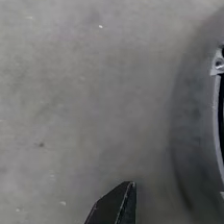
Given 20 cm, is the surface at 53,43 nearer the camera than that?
Yes
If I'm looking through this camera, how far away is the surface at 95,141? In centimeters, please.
About 10.3 cm
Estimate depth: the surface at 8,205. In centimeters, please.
About 9.5 cm
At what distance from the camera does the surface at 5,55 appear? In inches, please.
About 3.9 in
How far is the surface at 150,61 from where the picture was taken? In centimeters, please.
About 11.2 cm
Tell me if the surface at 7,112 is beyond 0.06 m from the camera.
Yes
